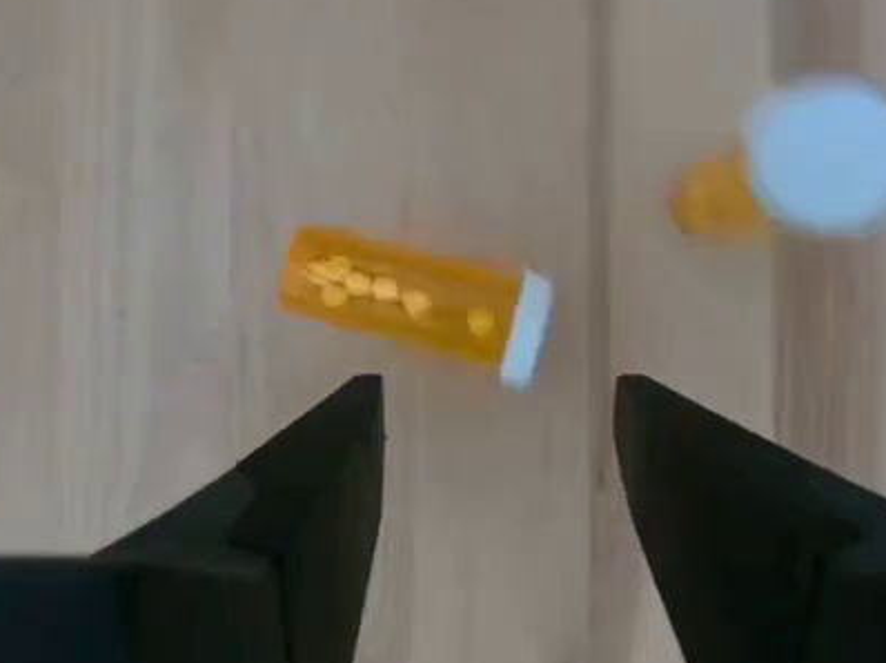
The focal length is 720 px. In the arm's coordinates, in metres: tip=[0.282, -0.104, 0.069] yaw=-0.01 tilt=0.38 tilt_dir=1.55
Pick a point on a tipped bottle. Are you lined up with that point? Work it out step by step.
Tipped bottle: at (412, 305)
Where the gripper would land: (477, 369)
Offset right in the image ≈ -0.016 m
Offset up in the image ≈ 0.017 m
Image right, in the arm's axes = (cos(yaw), sin(yaw)) = (cos(-0.01), sin(-0.01)) = (1.000, -0.010)
Image up, in the arm's axes = (-sin(yaw), cos(yaw)) = (0.010, 1.000)
Move = offset right * image right + offset up * image up = -0.016 * (1.000, -0.010) + 0.017 * (0.010, 1.000) = (-0.016, 0.017) m
New position = tip + move = (0.282, -0.104) + (-0.016, 0.017) = (0.266, -0.087) m
Length of the move = sqrt((-0.016)^2 + 0.017^2) = 0.023 m
Lined up (within 0.02 m)? 0.023 >= 0.02, so no
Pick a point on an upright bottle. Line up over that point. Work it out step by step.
Upright bottle: at (806, 161)
Where the gripper would land: (477, 369)
Offset right in the image ≈ 0.055 m
Offset up in the image ≈ 0.042 m
Image right, in the arm's axes = (cos(yaw), sin(yaw)) = (cos(-0.01), sin(-0.01)) = (1.000, -0.010)
Image up, in the arm's axes = (-sin(yaw), cos(yaw)) = (0.010, 1.000)
Move = offset right * image right + offset up * image up = 0.055 * (1.000, -0.010) + 0.042 * (0.010, 1.000) = (0.055, 0.041) m
New position = tip + move = (0.282, -0.104) + (0.055, 0.041) = (0.337, -0.063) m
Length of the move = sqrt(0.055^2 + 0.041^2) = 0.069 m
Lined up before moving (within 0.02 m)? 0.069 >= 0.02, so no
